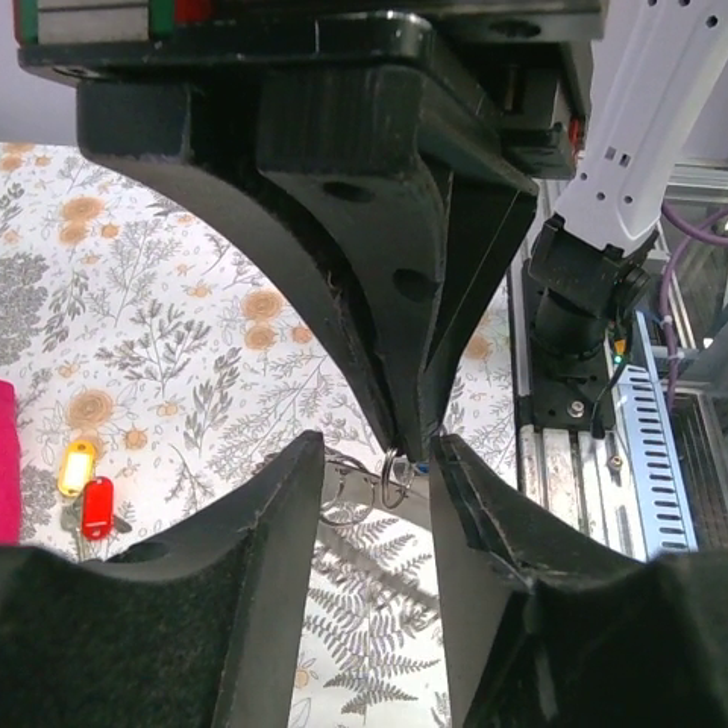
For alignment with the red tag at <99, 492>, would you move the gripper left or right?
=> Left.
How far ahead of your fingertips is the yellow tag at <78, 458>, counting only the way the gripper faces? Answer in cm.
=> 16.7 cm.
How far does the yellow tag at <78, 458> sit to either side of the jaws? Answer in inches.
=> 9.6 in left.
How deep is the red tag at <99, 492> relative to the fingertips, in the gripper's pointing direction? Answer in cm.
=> 13.7 cm.
